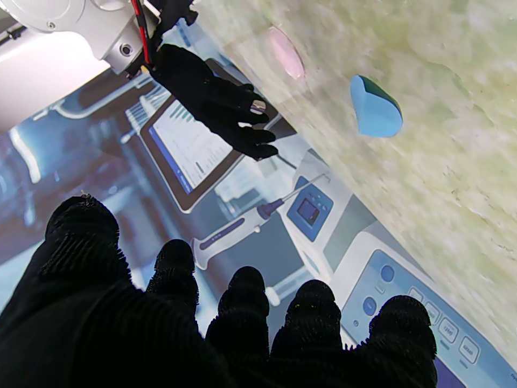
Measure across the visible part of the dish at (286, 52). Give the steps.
True size ≈ 8.5 cm
Opposite edges: (272, 26), (298, 79)
Size in the image = sqrt((298 - 272)^2 + (79 - 26)^2) = 59 px
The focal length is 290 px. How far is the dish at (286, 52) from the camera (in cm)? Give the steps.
Depth = focal length * true size / size in the image = 290 * 8.5 / 59 = 41.8 cm
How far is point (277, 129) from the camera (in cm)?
77.7
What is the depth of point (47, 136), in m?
1.02
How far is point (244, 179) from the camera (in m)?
0.74
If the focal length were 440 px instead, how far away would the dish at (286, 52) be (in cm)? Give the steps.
Depth = focal length * true size / size in the image = 440 * 8.5 / 59 = 63.4 cm
